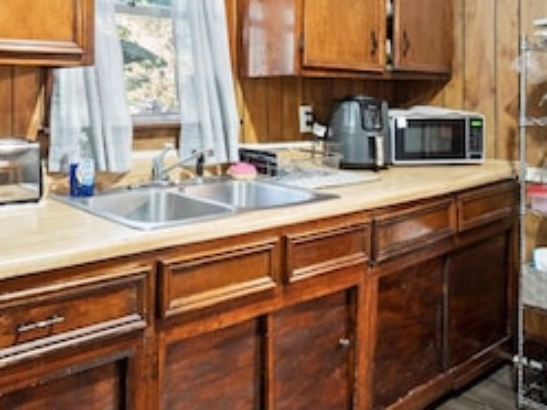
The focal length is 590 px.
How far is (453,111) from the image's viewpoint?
2953 millimetres

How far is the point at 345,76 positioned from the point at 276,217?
108 cm

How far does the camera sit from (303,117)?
283cm

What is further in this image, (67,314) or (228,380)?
(228,380)

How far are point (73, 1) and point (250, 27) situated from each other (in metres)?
1.04

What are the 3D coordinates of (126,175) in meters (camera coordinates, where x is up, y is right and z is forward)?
(0.11, -0.54, 2.09)

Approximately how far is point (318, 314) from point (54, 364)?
0.93 m

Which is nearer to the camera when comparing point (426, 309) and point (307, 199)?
point (307, 199)

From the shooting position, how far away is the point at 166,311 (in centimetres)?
148

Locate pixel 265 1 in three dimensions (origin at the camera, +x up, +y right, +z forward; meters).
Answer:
(0.84, -0.03, 2.36)

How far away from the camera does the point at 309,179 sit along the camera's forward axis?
2.36 meters

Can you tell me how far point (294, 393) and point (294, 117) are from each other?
131 centimetres

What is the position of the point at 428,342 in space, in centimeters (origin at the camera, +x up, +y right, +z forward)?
(-49, 55, 253)

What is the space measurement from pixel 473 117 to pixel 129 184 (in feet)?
5.45

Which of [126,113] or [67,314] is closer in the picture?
[67,314]

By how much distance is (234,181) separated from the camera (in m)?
2.30

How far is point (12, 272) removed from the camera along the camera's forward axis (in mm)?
1147

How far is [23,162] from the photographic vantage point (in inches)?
62.5

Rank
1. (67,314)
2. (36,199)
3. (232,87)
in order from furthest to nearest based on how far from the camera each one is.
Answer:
(232,87)
(36,199)
(67,314)

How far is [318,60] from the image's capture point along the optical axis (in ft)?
7.93

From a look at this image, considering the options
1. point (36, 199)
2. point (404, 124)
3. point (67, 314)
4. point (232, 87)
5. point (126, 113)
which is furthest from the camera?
point (404, 124)

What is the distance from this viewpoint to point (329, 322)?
6.65 feet

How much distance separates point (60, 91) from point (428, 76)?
1.95m
